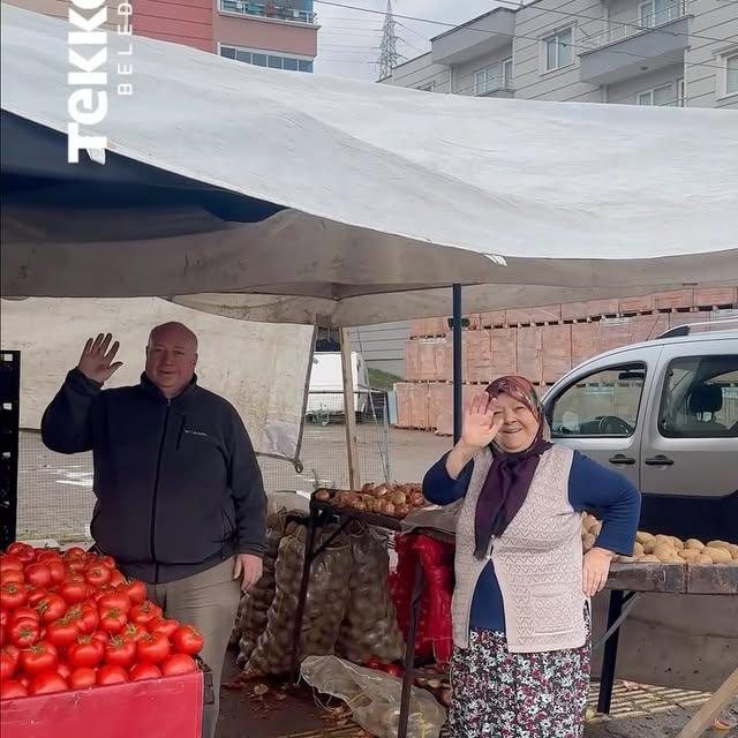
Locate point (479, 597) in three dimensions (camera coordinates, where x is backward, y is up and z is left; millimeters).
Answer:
(-2965, -753, -362)

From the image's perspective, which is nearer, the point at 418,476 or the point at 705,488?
the point at 705,488

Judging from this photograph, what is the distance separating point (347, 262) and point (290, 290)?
1.68 m

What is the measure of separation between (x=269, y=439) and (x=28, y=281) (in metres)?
3.36

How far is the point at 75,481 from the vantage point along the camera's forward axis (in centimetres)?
1102

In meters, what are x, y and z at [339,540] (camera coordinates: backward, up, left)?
(-4.91, -0.93, 0.16)

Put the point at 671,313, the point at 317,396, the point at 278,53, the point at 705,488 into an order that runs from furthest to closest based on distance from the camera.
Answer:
the point at 278,53 > the point at 317,396 > the point at 671,313 > the point at 705,488

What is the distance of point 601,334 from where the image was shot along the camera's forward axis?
1161cm

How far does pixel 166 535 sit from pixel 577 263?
223cm

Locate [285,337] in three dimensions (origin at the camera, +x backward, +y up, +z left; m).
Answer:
(-6.46, 0.23, 0.60)

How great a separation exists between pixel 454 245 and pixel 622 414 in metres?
4.79

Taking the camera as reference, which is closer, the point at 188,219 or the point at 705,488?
the point at 188,219

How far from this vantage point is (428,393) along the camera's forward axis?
677 inches

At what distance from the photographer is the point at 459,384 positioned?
5.36m

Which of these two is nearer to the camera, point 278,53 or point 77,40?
point 77,40

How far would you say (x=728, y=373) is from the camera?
239 inches

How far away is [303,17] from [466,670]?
22.1m

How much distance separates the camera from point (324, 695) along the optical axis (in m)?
4.57

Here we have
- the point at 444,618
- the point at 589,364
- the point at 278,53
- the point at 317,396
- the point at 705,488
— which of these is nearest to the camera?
the point at 444,618

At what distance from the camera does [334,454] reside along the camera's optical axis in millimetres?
13008

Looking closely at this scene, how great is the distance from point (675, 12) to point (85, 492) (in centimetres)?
1778

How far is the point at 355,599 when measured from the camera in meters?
4.87

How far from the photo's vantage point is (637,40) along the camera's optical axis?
20703 mm
